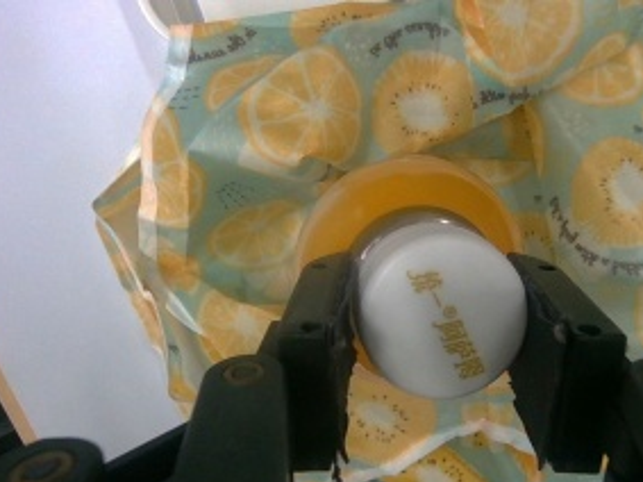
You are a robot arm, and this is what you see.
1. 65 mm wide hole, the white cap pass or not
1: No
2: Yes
2
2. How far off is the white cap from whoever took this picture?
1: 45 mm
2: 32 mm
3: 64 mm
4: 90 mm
4
